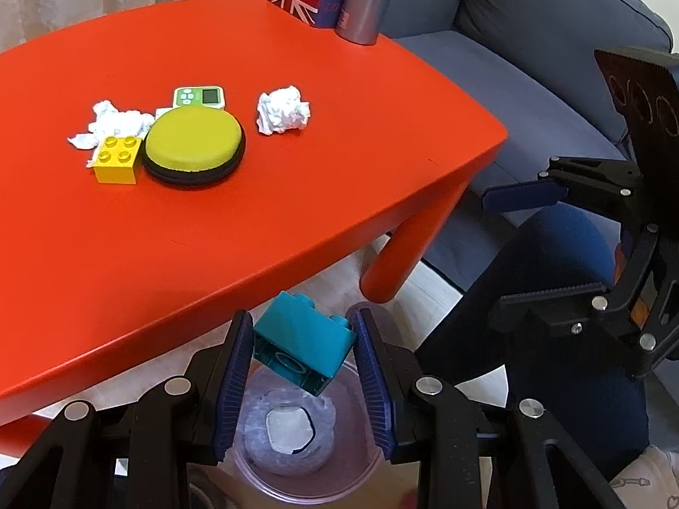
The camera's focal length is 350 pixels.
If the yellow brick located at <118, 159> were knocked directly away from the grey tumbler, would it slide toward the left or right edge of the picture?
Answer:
left
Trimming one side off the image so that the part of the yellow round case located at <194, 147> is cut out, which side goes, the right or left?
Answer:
left
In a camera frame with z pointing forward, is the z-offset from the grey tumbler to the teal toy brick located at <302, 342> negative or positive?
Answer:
negative
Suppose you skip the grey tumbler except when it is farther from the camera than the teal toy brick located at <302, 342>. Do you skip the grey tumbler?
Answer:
no
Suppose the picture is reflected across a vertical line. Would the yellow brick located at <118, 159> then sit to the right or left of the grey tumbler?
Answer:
right
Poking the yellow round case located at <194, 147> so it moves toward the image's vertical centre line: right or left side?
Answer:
left
